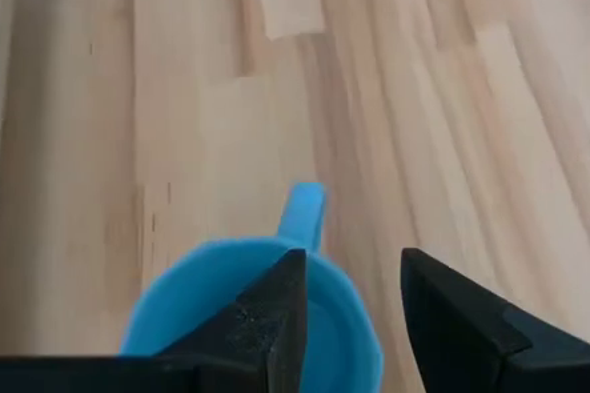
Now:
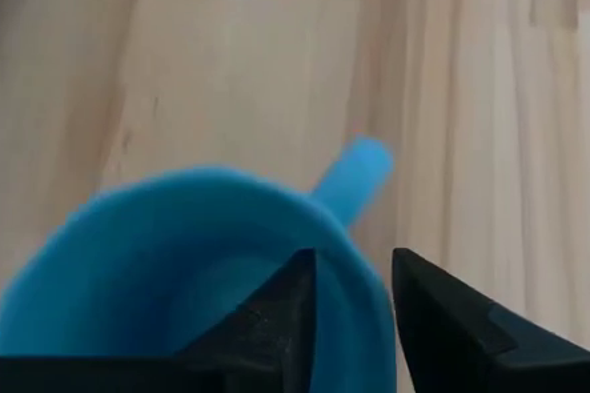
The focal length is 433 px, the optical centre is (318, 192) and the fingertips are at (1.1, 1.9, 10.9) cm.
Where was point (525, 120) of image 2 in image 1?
[455, 127]
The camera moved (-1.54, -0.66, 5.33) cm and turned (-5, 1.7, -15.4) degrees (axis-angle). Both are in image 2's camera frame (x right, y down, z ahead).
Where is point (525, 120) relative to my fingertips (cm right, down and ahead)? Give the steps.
In image 1: (455, 127)
Lens distortion: small
With the camera's turn undone = (455, 127) rotated by (5, -1.7, 15.4) degrees = (460, 127)
Disparity in x = 460 − 525 = -65 px
Pixels from centre = 460 − 318 = 142 px
Depth = (focal length × move right − pixels from centre × move ahead) ÷ disparity = (433 × (-1.54) − 142 × 5.33) ÷ (-65) = (-666.82 − 756.86) ÷ (-65) = -1423.68 ÷ (-65) = 21.9 cm
Right of the camera = (x − centre x) × depth ÷ focal length = (525 − 318) × 21.9 ÷ 433 = 10.5 cm
Down from the camera = (y − centre y) × depth ÷ focal length = (120 − 192) × 21.9 ÷ 433 = -3.6 cm
Offset = (right, down, depth) − fingertips = (10.5, -3.6, 21.9) − (1.1, 1.9, 10.9) = (9.4, -5.5, 11.0) cm
Would closing now pinch that exact spot? no
